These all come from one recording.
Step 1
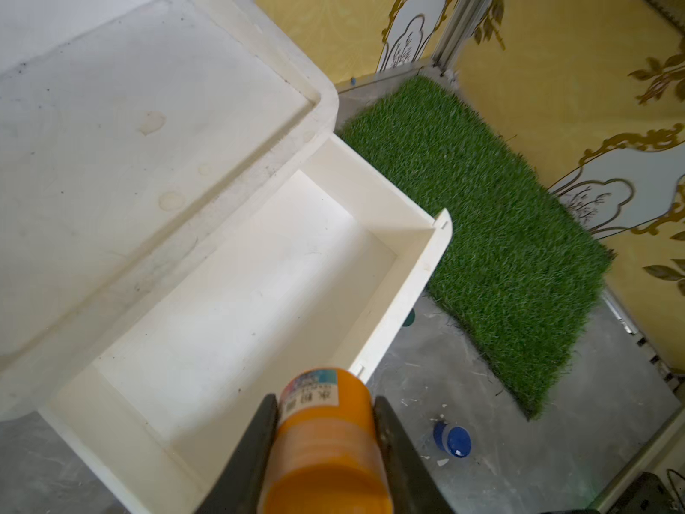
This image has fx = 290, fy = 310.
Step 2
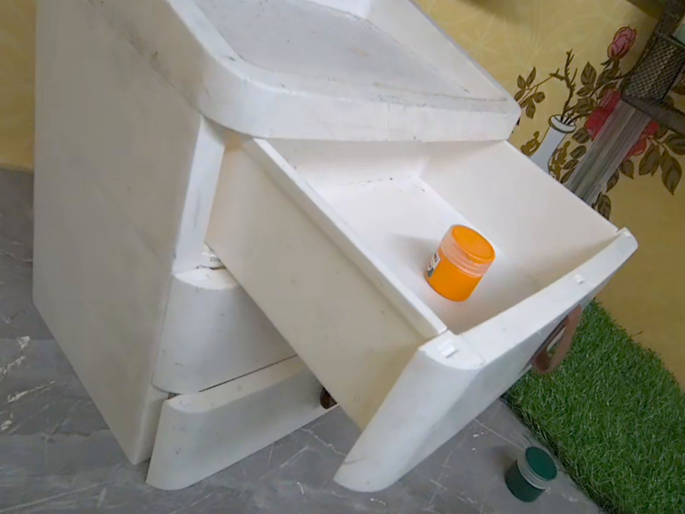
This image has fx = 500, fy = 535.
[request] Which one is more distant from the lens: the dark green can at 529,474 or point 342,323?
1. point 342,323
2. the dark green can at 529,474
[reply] 2. the dark green can at 529,474
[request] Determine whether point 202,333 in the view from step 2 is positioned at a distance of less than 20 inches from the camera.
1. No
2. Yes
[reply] 2. Yes
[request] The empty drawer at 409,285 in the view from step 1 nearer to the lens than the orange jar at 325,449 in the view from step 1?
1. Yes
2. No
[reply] 2. No
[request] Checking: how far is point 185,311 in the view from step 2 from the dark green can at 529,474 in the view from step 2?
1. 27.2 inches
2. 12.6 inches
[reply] 2. 12.6 inches
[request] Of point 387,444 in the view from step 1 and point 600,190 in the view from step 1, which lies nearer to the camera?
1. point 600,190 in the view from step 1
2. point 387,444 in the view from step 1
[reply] 2. point 387,444 in the view from step 1
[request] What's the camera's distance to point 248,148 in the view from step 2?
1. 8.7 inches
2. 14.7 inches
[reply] 1. 8.7 inches
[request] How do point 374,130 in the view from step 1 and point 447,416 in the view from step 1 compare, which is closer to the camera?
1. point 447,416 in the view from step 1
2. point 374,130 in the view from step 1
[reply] 1. point 447,416 in the view from step 1
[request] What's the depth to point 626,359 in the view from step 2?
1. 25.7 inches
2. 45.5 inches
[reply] 1. 25.7 inches
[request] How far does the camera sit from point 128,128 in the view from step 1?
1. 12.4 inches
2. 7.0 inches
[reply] 2. 7.0 inches
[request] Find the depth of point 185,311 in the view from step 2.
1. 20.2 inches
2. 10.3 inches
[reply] 2. 10.3 inches
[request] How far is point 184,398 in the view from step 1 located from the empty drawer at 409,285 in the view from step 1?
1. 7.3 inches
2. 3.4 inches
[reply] 1. 7.3 inches
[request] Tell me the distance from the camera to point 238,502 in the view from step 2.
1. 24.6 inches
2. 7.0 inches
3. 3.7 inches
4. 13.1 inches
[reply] 4. 13.1 inches
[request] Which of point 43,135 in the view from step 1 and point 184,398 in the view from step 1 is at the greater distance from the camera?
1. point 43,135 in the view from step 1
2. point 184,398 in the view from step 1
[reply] 2. point 184,398 in the view from step 1
